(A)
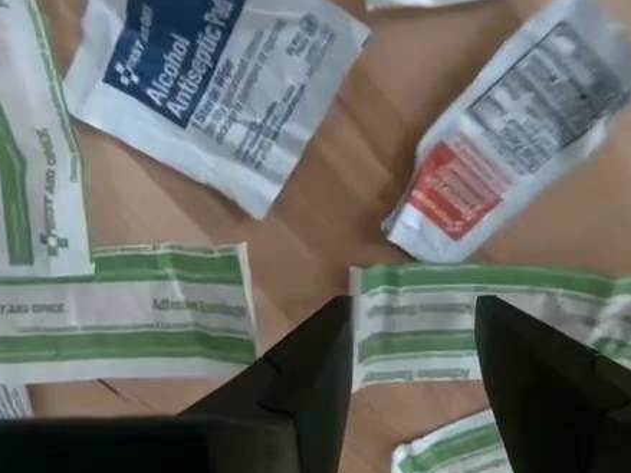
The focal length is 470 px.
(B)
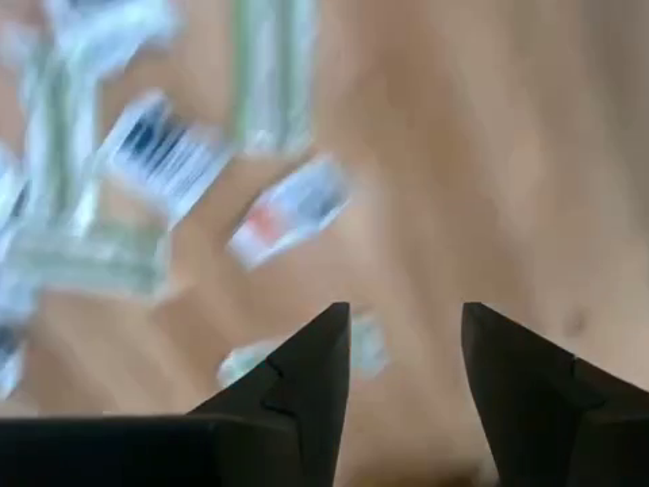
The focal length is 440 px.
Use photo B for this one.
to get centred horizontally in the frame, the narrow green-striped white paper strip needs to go right.
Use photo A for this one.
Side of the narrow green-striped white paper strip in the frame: right.
